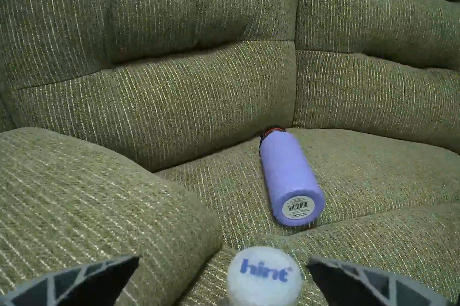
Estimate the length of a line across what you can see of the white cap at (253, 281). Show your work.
Actual span: about 3.3 cm
Edges: (227, 279), (301, 287)
Span in the image = sqrt((301 - 227)^2 + (287 - 279)^2) = 74 px
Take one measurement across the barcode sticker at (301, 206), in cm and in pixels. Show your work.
Actual span: about 4.5 cm
Edges: (282, 211), (314, 203)
Span in the image = sqrt((314 - 282)^2 + (211 - 203)^2) = 33 px
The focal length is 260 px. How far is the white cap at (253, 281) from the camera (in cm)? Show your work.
Depth = focal length * actual span / span in the image = 260 * 3.3 / 74 = 11.6 cm
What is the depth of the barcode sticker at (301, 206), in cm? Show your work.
Depth = focal length * actual span / span in the image = 260 * 4.5 / 33 = 35.5 cm
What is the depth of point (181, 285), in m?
0.218
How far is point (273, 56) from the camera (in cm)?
56.3
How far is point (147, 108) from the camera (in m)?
0.459
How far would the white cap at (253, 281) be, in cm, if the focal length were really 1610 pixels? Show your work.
Depth = focal length * actual span / span in the image = 1610 * 3.3 / 74 = 71.8 cm
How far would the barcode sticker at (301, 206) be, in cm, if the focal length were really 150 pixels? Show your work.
Depth = focal length * actual span / span in the image = 150 * 4.5 / 33 = 20.5 cm
